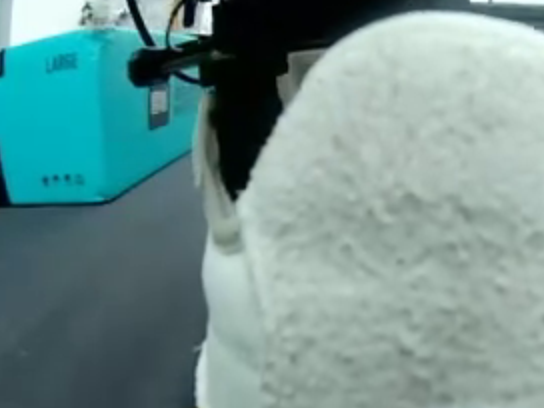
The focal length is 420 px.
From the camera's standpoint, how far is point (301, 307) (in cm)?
5.2

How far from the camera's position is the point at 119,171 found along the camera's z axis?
38.6 cm

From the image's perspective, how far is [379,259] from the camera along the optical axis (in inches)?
1.96

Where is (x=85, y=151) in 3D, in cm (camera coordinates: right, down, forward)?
(-17.0, -5.2, 35.4)

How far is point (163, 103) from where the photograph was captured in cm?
47.0

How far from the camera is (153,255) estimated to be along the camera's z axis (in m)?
0.262

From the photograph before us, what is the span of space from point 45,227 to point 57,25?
378.4cm

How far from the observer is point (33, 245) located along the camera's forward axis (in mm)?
286

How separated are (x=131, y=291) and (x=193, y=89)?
0.397 metres

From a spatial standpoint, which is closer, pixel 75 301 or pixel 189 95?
pixel 75 301

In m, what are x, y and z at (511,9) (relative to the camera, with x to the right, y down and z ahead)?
(0.065, -0.061, 0.101)

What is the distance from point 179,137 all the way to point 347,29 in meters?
0.440

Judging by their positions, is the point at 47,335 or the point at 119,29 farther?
the point at 119,29

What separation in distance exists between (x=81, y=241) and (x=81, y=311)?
102 mm

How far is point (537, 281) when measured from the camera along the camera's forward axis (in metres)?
0.044

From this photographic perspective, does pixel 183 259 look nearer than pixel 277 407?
No

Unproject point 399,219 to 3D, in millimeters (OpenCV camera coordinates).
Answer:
(15, 2, 49)

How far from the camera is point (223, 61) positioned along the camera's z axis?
0.131m

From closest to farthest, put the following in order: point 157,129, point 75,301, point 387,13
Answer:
point 387,13 < point 75,301 < point 157,129

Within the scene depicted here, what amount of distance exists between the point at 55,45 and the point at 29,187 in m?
0.137

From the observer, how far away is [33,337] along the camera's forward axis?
0.178 metres

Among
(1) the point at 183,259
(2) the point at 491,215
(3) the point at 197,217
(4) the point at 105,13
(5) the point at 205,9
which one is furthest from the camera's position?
(4) the point at 105,13

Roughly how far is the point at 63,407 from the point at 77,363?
27 millimetres
